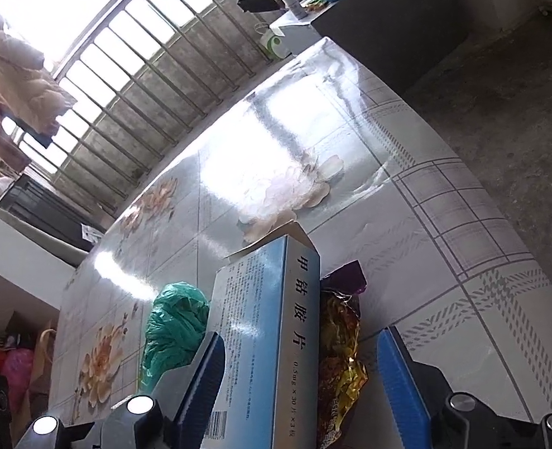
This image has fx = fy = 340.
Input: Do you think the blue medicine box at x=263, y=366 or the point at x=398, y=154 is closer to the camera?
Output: I'd say the blue medicine box at x=263, y=366.
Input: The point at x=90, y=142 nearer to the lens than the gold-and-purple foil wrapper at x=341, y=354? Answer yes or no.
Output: No
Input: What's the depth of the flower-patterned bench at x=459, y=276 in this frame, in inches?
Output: I'd estimate 6.5 inches.
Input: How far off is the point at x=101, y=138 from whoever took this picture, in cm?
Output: 226.7 centimetres.
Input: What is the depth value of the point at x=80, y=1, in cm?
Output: Around 172.3 centimetres.
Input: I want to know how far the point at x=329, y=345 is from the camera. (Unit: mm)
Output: Roughly 181 millimetres from the viewpoint.
